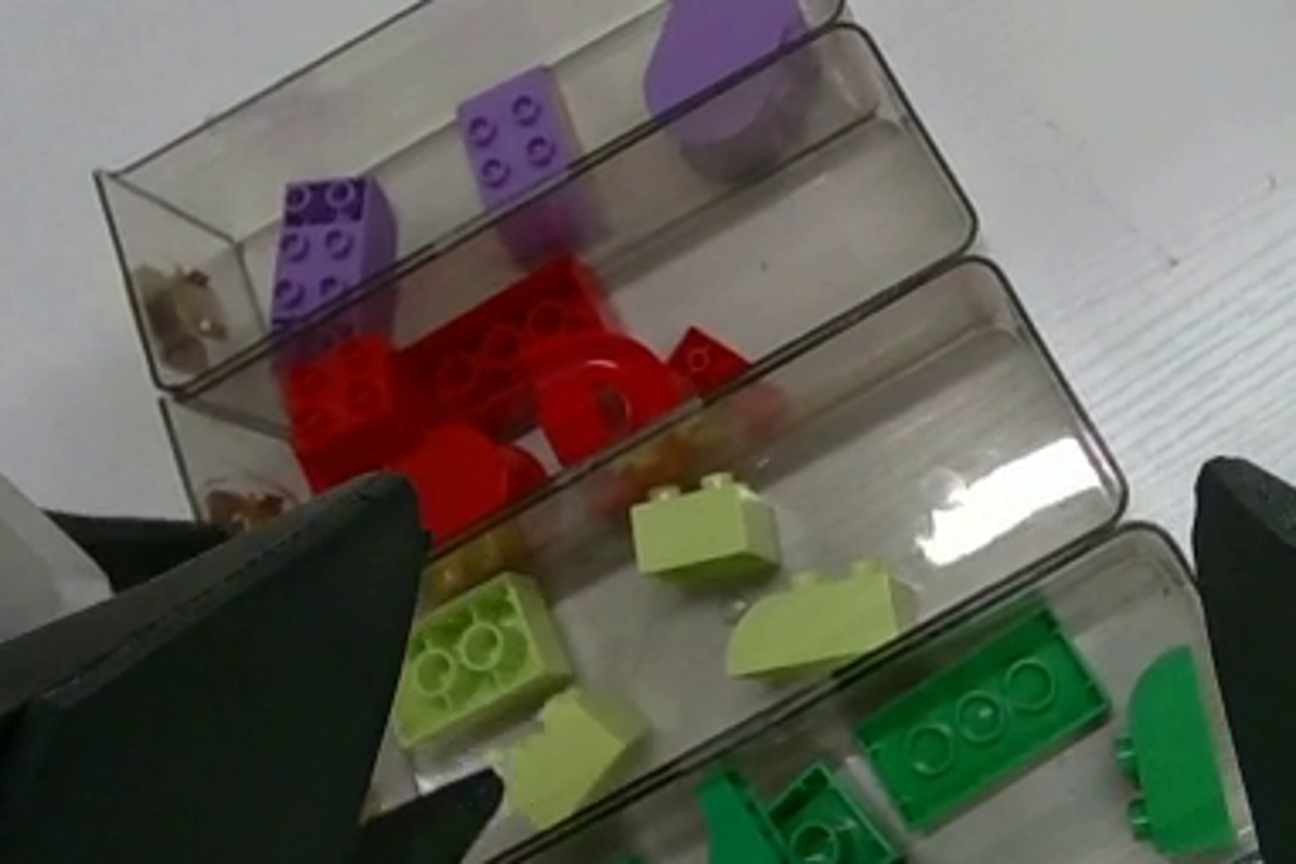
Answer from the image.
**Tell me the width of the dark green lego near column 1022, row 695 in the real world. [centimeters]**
3.2

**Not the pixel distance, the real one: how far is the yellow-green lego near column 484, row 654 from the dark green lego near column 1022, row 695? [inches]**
6.0

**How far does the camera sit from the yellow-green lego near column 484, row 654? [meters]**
0.386

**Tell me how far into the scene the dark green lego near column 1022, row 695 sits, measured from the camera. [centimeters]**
36.0

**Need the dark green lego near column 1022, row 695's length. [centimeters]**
6.3

